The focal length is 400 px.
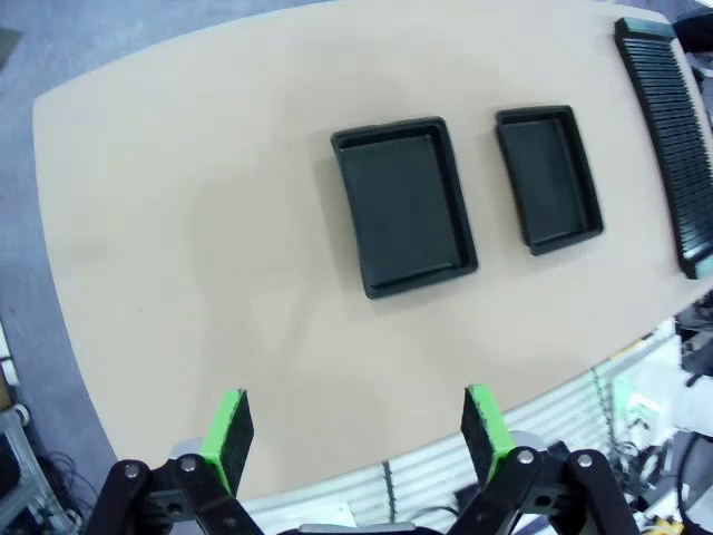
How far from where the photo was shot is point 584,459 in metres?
0.094

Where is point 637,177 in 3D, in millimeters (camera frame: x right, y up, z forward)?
(463, 157, 537)

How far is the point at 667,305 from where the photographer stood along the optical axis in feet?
1.845

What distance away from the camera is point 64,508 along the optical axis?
43.81 inches

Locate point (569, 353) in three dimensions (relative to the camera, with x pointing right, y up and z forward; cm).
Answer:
(31.1, -11.8, 52.3)

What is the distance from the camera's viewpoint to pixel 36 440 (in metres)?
1.153

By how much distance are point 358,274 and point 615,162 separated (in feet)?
1.468

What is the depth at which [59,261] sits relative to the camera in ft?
1.303

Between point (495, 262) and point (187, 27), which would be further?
point (187, 27)

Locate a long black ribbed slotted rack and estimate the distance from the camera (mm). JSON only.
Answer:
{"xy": [673, 134], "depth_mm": 531}

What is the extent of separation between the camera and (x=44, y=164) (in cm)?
38.7

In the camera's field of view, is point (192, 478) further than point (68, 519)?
No

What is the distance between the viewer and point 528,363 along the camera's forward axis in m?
0.511

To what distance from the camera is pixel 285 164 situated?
0.444 metres

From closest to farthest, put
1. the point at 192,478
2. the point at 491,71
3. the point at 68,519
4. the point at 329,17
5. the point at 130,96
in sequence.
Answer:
the point at 192,478, the point at 130,96, the point at 329,17, the point at 491,71, the point at 68,519

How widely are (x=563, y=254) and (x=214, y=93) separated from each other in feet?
1.648

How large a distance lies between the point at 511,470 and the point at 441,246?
39.8cm

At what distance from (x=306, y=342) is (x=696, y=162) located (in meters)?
0.769
